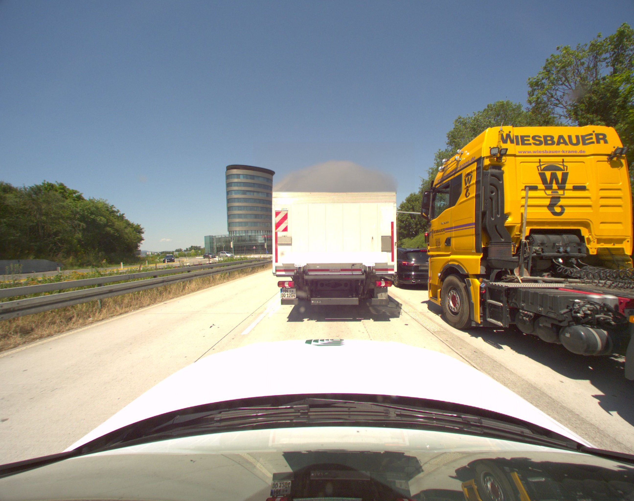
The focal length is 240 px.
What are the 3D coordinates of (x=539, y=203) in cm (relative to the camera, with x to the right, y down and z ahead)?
(363, -75, 396)

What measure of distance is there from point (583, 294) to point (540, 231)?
1.94 meters

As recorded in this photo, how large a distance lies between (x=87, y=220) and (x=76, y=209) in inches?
60.3

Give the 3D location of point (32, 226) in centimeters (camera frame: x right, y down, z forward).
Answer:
(-2976, -232, 2444)

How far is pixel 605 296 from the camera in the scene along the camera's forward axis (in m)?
2.71

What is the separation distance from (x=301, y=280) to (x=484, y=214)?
15.9 ft

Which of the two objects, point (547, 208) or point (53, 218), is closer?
point (547, 208)

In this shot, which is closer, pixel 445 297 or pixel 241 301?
pixel 445 297

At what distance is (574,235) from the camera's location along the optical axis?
4.02 m

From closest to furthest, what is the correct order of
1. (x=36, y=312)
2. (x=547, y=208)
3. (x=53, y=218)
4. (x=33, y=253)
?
(x=547, y=208)
(x=36, y=312)
(x=33, y=253)
(x=53, y=218)

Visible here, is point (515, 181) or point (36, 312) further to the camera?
point (36, 312)

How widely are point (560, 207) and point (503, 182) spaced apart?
102 cm

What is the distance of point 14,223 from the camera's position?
20.0 metres

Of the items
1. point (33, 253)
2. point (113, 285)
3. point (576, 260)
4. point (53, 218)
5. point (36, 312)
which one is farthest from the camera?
point (53, 218)

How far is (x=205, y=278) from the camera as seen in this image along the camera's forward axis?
38.1 feet

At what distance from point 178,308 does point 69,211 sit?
101ft

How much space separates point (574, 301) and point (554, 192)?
86.4 inches

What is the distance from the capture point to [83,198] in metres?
30.9

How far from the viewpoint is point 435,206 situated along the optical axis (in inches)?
217

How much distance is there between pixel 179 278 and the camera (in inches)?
360

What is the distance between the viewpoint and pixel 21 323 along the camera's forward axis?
4809 mm

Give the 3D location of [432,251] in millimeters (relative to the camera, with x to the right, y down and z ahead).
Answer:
(2661, 53, 5705)

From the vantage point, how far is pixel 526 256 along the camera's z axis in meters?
3.85
